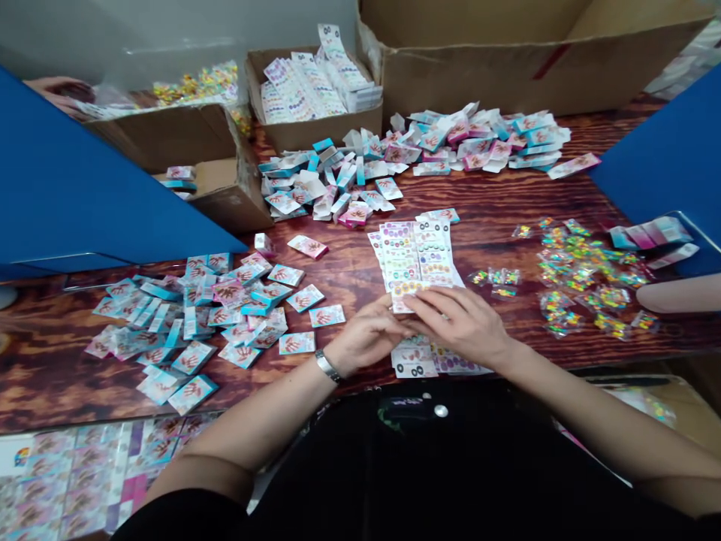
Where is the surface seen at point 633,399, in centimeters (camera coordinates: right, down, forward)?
(54.4, 34.2, 45.9)

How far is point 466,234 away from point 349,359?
1.313 ft

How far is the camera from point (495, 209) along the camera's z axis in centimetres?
52.2

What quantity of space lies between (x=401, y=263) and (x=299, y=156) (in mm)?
358

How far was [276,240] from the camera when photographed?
1.681ft

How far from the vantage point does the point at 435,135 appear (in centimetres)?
52.7

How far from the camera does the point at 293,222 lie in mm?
531

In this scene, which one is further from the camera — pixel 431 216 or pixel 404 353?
pixel 431 216

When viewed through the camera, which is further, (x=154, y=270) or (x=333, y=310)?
(x=154, y=270)

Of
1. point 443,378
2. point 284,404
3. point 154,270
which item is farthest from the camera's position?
point 154,270

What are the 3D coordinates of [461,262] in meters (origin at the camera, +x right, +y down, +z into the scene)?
(0.204, -0.021, 0.471)

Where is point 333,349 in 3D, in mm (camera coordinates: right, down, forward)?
(-32, 125, 279)

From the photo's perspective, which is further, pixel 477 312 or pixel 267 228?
pixel 267 228

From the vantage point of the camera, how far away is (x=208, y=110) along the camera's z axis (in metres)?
0.48

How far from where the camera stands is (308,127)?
1.677ft

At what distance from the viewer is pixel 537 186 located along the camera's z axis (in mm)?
539

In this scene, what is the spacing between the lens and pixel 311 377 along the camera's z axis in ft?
0.90

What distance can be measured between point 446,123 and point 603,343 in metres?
0.66

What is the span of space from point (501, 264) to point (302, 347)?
42.8 centimetres

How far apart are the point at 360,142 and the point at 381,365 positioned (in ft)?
1.97

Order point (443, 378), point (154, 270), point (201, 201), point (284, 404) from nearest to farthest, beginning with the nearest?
point (284, 404) < point (443, 378) < point (201, 201) < point (154, 270)

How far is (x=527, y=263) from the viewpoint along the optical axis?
18.39 inches

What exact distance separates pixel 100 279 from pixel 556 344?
3.001 feet
